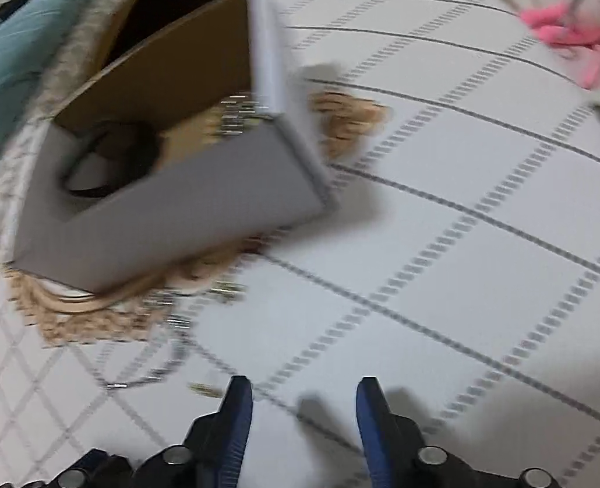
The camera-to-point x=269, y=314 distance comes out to 16 cm.
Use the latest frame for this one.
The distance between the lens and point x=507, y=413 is 11 cm.
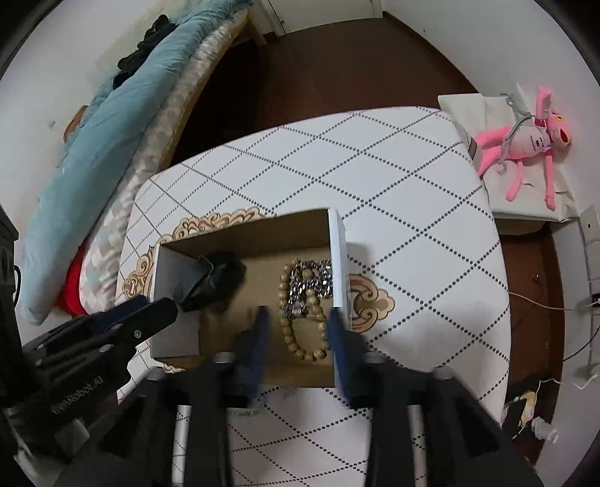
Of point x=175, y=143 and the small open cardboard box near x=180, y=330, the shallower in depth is the small open cardboard box near x=180, y=330.
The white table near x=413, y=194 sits 21 cm from the camera.
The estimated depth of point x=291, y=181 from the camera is 26 cm.
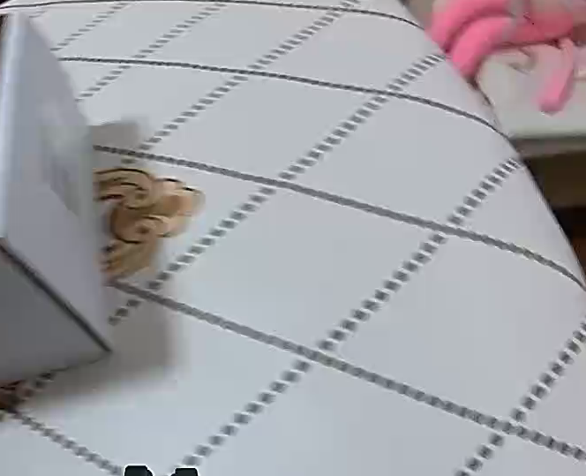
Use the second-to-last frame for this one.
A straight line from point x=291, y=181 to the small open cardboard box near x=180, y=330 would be 21 cm long.
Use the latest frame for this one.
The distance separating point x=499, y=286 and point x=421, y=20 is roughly 31 cm.
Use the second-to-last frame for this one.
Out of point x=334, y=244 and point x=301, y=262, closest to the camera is point x=334, y=244.
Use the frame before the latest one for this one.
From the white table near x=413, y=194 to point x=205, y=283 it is 23 cm.
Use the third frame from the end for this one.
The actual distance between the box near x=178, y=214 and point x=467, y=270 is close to 13 cm.
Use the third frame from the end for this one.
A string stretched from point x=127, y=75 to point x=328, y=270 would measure 18 cm.
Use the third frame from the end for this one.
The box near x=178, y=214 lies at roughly 15 cm from the camera.
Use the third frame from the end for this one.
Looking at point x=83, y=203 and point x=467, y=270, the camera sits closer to point x=467, y=270.
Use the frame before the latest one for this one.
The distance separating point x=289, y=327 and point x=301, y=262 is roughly 6 cm.
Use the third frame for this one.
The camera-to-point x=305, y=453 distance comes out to 15 cm.
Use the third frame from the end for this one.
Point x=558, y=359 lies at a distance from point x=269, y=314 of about 13 cm.
